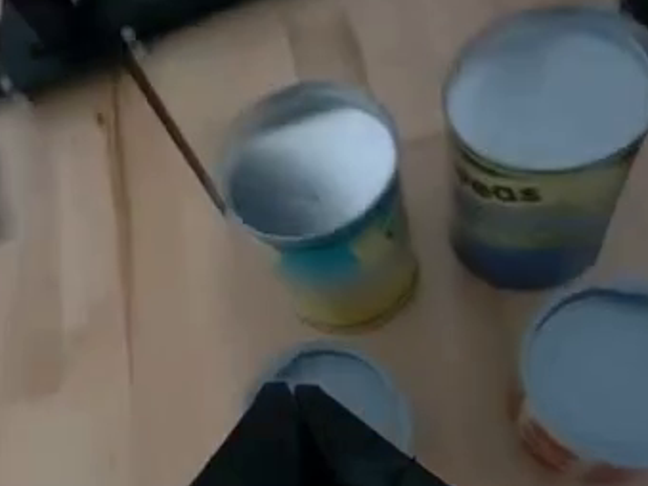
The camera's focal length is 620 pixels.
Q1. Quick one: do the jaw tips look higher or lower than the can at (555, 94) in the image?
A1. lower

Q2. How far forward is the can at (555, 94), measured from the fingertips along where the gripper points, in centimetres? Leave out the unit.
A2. 12.0

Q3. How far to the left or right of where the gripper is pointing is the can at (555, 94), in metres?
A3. 0.091 to the right

